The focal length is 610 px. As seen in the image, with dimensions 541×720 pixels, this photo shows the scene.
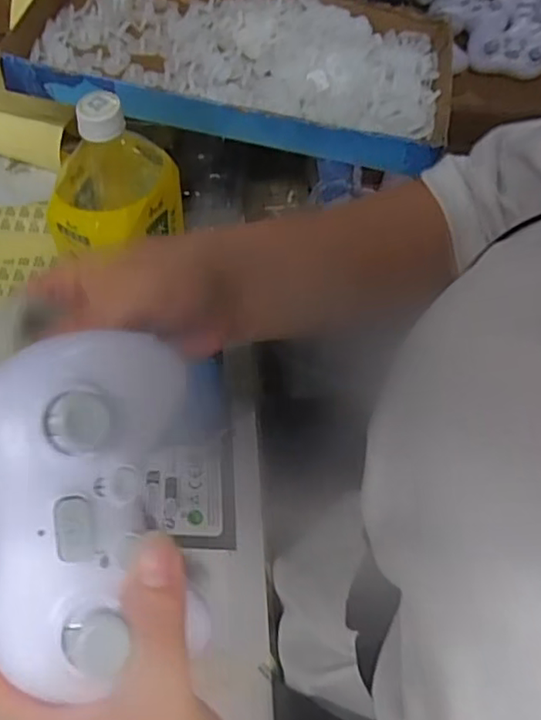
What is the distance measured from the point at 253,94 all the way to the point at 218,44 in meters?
0.092

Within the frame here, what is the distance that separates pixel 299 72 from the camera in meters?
0.536

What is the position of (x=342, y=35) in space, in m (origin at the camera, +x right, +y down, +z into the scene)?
(0.054, -0.292, 0.568)

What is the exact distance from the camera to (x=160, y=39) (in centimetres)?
56.3

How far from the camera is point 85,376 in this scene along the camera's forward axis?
0.572 ft

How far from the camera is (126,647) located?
0.157 metres

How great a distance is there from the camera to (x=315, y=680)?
320mm

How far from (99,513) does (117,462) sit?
0.60 inches

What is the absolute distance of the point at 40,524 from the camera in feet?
0.520

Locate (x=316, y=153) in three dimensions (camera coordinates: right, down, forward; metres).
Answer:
(0.029, -0.170, 0.513)

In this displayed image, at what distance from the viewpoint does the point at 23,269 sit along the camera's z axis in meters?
0.544

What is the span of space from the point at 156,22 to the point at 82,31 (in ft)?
0.236

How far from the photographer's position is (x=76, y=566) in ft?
0.532

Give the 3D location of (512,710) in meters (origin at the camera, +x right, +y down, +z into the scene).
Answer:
(0.052, 0.081, 0.157)

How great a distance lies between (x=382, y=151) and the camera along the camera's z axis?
1.651 feet
